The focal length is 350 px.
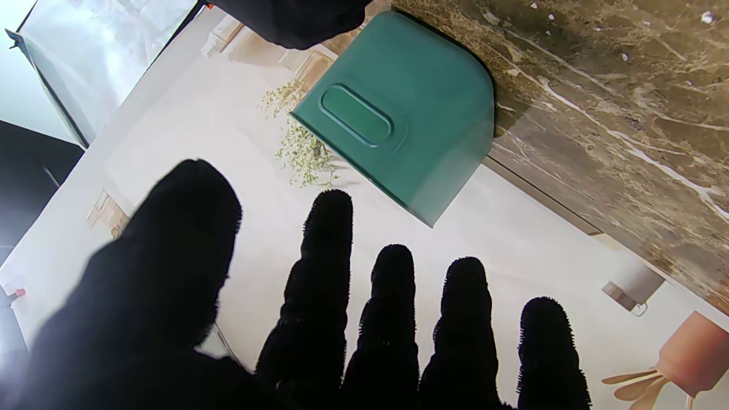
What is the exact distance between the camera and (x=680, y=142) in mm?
221

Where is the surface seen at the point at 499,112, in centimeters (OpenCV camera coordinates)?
(14.7, -10.0, 38.1)

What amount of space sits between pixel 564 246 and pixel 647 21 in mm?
472

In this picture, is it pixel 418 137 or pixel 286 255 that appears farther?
pixel 286 255

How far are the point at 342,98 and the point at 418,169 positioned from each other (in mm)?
97

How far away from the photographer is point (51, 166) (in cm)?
289.3

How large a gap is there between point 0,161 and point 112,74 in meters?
1.928

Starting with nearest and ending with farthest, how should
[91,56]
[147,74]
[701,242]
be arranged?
[701,242]
[147,74]
[91,56]

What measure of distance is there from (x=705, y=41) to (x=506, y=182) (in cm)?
48.5

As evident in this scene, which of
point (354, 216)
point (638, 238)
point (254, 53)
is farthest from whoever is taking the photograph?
point (254, 53)

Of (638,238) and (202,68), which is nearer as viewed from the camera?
(638,238)

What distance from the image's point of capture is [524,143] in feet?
1.338

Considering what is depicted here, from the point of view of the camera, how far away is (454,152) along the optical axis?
34.7 centimetres

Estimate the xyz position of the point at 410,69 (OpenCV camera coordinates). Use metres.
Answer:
(0.041, -0.123, 0.317)

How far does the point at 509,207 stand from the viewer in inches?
24.34

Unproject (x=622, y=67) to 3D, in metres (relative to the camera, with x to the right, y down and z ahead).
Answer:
(0.151, -0.080, 0.204)

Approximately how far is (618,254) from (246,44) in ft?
3.214

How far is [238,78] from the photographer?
0.933 metres

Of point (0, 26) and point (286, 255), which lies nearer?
point (286, 255)

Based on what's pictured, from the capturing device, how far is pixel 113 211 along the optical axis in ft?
3.124

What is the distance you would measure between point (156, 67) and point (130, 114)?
0.168m

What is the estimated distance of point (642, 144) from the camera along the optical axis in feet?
0.823

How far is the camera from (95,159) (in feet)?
3.477
